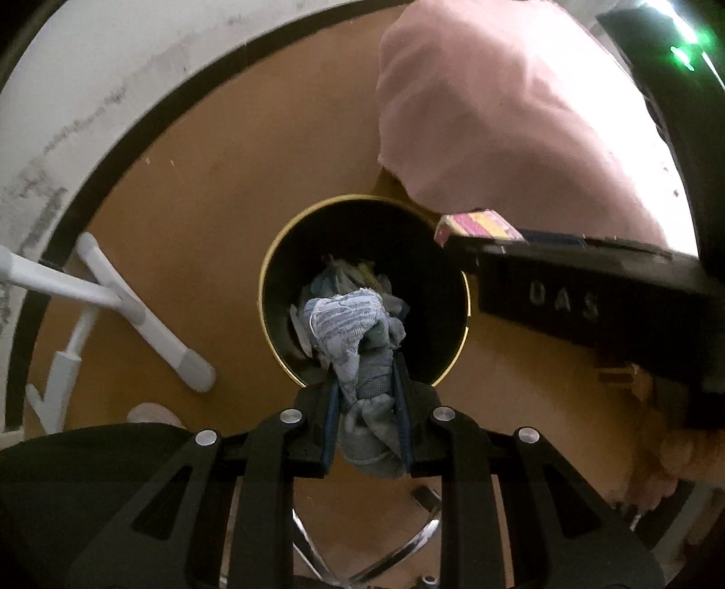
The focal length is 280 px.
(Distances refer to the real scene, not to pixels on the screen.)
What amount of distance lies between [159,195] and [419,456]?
2.294 ft

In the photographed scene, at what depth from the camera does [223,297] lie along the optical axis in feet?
1.621

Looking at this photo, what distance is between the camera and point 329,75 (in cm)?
62.2

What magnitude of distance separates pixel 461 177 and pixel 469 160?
32 millimetres

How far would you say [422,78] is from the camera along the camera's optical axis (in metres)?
0.260

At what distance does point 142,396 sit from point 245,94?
78.9cm

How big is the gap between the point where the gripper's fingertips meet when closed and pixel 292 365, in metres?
0.206

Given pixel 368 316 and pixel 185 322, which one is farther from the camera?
pixel 185 322

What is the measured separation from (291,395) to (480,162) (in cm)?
49.2

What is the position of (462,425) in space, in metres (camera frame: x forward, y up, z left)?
(0.069, -0.037, -0.029)

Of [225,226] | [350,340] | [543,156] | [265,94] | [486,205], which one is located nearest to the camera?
[350,340]

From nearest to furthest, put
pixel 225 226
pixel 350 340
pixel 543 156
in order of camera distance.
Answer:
pixel 350 340, pixel 543 156, pixel 225 226

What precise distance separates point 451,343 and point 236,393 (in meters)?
0.402

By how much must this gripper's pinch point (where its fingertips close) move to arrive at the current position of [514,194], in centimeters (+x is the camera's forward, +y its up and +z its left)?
(16.6, 16.0, -19.1)

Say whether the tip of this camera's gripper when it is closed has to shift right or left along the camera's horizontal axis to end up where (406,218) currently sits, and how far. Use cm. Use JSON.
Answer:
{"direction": "right", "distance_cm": 5.5}

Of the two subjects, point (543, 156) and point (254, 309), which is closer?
point (543, 156)

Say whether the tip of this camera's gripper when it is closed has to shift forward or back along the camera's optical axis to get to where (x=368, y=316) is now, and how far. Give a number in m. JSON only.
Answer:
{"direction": "back", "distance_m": 0.021}

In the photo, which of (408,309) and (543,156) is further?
(408,309)

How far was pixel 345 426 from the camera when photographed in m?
0.098

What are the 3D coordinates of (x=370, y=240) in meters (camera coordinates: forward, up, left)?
(0.414, 0.081, -0.013)

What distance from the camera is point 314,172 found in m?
0.565

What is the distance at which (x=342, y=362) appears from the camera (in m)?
0.102

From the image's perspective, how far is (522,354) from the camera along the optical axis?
22.78 inches

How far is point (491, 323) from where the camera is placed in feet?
1.883

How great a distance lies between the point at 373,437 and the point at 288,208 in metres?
0.529

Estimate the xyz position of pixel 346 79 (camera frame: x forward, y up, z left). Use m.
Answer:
(0.630, 0.620, 0.044)

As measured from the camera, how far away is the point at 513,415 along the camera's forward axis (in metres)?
0.554
